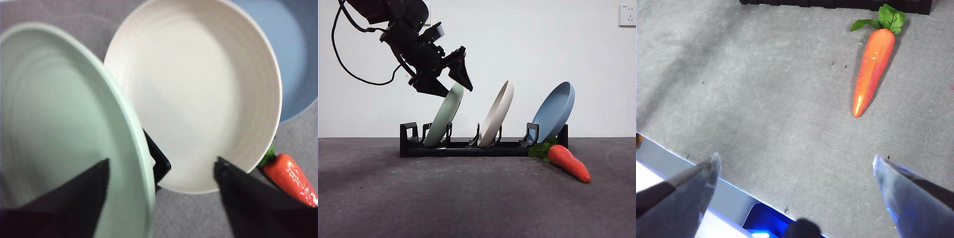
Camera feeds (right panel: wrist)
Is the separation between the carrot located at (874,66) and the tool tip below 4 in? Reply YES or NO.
NO.
